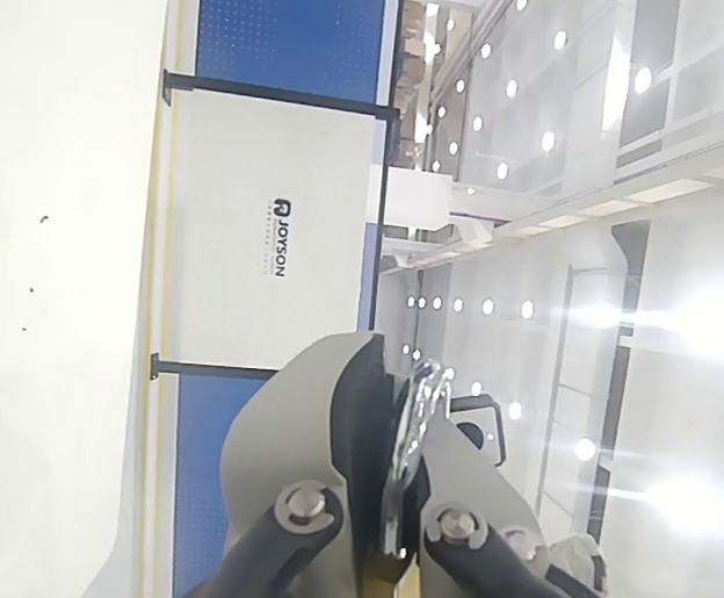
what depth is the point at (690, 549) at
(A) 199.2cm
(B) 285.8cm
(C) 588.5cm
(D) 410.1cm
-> D
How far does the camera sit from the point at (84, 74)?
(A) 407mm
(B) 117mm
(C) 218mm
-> A
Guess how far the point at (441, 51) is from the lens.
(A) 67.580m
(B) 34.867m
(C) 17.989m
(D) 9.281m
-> D
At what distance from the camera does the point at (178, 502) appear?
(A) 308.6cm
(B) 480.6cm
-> A
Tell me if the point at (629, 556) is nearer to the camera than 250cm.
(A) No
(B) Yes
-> A
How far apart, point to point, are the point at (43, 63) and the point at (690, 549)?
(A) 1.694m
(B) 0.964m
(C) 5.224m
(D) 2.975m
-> C
